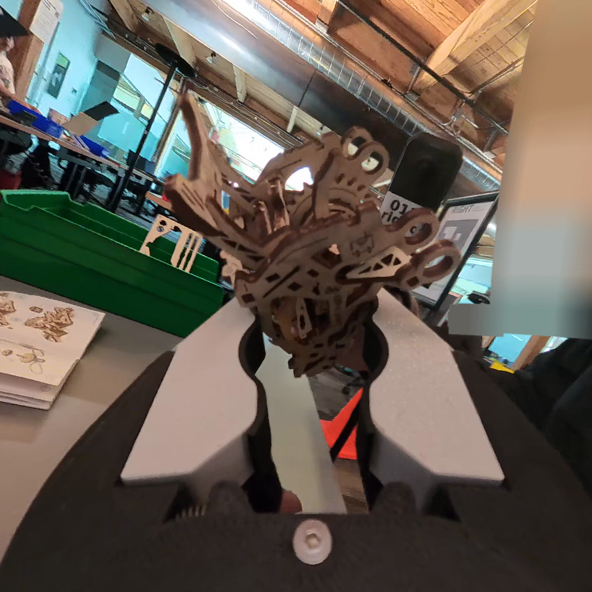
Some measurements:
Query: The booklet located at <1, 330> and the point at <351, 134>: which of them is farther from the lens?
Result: booklet located at <1, 330>
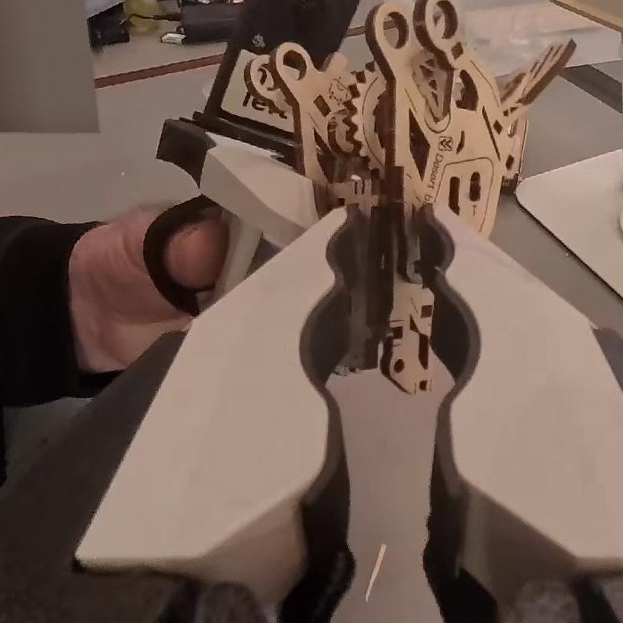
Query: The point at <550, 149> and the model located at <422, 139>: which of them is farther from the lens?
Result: point at <550, 149>
